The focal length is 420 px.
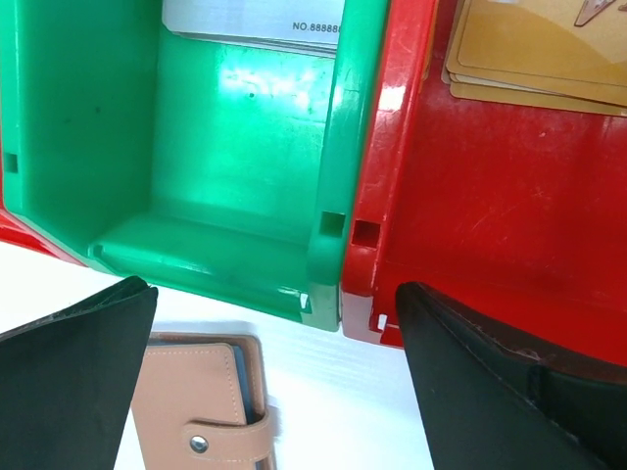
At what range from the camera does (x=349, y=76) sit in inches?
4.31

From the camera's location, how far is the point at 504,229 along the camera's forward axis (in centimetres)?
18.2

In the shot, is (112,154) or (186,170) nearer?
(112,154)

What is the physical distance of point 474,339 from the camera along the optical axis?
3.64 inches

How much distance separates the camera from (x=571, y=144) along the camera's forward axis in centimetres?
17.0

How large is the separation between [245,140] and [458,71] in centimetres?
9.4

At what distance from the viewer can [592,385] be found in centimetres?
5.9

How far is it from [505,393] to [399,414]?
0.479 feet

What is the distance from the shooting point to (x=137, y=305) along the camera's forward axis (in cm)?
12.7

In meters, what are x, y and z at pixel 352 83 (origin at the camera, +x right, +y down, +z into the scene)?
(0.010, -0.039, 0.110)

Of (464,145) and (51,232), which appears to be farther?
(464,145)

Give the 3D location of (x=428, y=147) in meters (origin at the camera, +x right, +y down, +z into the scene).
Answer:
(0.048, -0.037, 0.180)

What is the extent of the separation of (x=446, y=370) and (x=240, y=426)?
141 mm

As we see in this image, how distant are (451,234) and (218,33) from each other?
5.11 inches

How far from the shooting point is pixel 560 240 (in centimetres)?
17.8

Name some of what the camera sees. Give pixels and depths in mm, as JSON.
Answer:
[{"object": "thin silver-grey card", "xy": [261, 20], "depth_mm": 167}, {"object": "green plastic bin", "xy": [241, 166], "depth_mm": 198}]

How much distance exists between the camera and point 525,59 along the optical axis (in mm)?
164

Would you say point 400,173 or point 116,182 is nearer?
point 400,173
